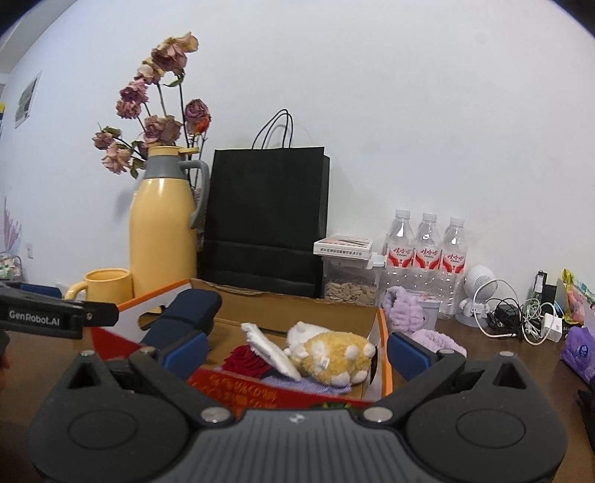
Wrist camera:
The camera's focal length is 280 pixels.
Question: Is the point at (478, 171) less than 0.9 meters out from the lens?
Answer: yes

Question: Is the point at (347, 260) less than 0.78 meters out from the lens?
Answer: yes

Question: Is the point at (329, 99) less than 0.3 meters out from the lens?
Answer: no

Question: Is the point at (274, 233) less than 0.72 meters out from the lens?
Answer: yes

